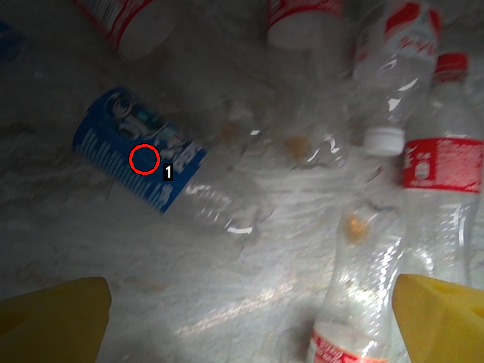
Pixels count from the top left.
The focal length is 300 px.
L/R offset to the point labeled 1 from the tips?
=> 69 mm to the left
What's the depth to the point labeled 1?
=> approximately 194 mm
